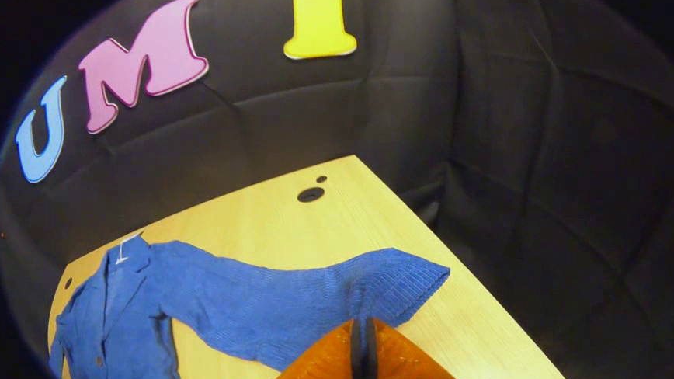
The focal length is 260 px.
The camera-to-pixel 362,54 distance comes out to 19.3 inches.
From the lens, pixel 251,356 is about 7.4 inches away.
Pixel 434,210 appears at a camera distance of 31.9 inches.
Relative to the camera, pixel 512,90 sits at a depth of 16.3 inches.
